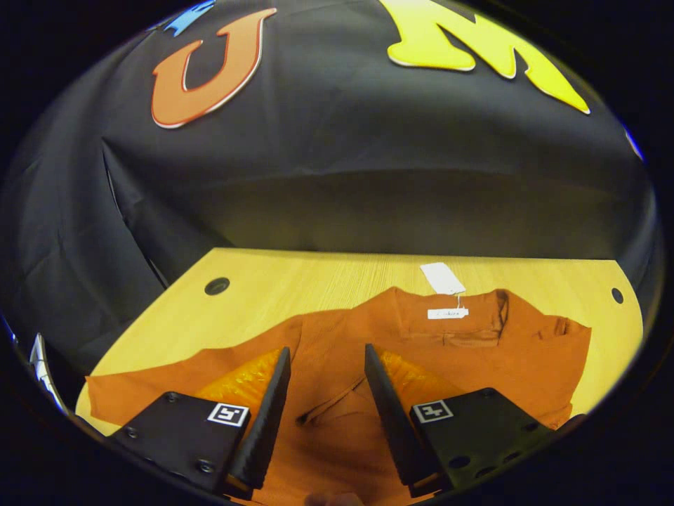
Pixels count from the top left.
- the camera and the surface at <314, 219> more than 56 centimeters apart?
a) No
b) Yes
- a
